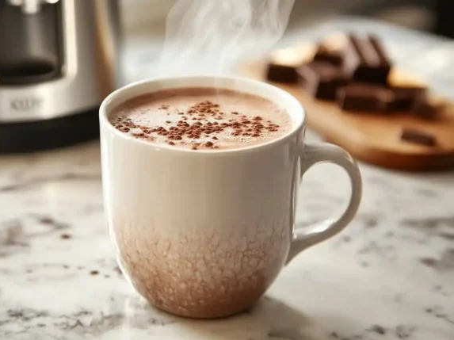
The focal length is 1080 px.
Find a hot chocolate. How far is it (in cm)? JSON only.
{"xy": [201, 118], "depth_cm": 51.3}
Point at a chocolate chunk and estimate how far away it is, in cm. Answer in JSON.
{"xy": [322, 79], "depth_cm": 71.2}
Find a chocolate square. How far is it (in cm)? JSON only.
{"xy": [364, 97], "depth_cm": 69.5}
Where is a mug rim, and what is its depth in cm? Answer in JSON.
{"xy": [204, 78], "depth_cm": 53.6}
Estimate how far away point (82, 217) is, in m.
0.59
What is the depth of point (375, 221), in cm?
59.1
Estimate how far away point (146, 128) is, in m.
0.50
